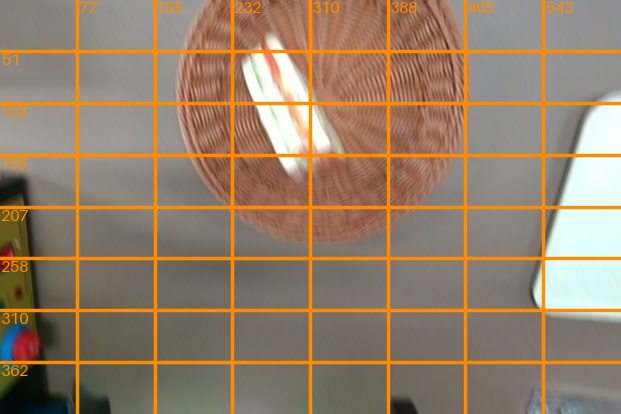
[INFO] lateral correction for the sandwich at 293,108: Right
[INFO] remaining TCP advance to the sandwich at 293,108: 29.5 centimeters
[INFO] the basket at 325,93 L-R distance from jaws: Right: 5.4 centimeters
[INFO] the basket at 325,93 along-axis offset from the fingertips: 37.4 centimeters
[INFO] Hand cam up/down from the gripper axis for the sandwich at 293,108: Up
